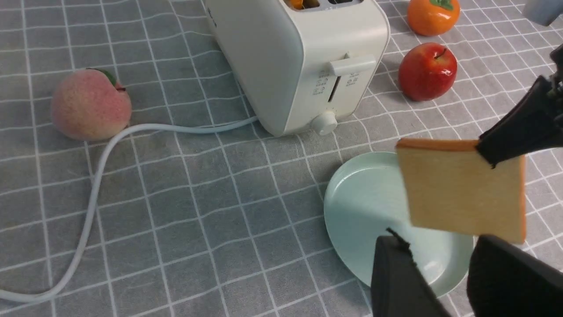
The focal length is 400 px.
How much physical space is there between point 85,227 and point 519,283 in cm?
38.9

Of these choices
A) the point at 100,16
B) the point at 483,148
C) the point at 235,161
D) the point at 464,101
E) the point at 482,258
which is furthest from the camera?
the point at 464,101

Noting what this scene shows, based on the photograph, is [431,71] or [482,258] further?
[431,71]

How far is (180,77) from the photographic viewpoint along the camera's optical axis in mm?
511

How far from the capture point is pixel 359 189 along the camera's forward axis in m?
0.491

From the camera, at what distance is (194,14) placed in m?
0.572

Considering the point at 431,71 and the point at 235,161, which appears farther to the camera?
the point at 431,71

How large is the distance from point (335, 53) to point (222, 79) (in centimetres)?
18.9

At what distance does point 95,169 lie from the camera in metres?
0.424

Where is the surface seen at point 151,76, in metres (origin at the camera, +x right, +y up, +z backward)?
(-0.167, 0.110, -0.502)

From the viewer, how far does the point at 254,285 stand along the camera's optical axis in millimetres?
404

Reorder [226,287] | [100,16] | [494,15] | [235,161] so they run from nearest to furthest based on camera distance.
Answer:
[226,287] → [235,161] → [100,16] → [494,15]

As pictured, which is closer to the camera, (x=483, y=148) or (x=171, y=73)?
(x=483, y=148)

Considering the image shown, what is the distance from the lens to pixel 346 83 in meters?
0.443

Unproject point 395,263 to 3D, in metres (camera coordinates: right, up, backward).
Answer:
(0.026, -0.024, -0.094)

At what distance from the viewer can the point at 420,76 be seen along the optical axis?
552 millimetres

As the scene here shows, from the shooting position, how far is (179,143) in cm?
46.2

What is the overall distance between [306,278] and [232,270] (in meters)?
0.079

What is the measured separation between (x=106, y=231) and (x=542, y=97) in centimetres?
40.1

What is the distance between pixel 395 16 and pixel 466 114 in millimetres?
213

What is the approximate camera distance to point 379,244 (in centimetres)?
10.7

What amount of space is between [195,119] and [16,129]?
0.188 metres

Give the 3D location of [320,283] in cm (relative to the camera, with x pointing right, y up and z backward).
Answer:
(3.9, -12.8, -42.4)
